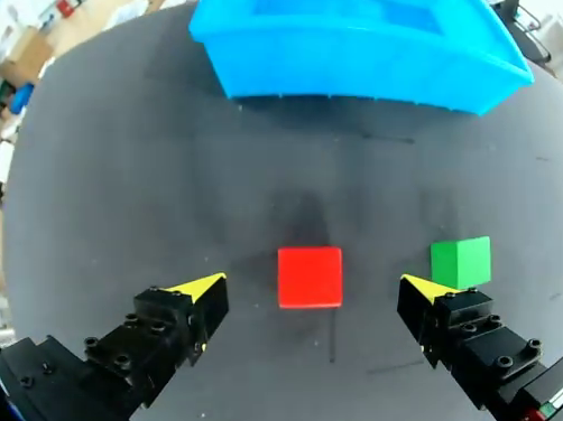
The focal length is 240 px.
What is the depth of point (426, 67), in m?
0.120
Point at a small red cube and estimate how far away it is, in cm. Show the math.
Pixel: (310, 276)
Edges: (277, 277), (342, 277)
Span in the image = 342 − 277 = 65 px
Physical span ≈ 3.1 cm
Distance from the camera = focal length × physical span ÷ span in the image = 240 × 3.1 ÷ 65 = 11.4 cm
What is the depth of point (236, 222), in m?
0.136
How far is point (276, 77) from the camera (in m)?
0.136
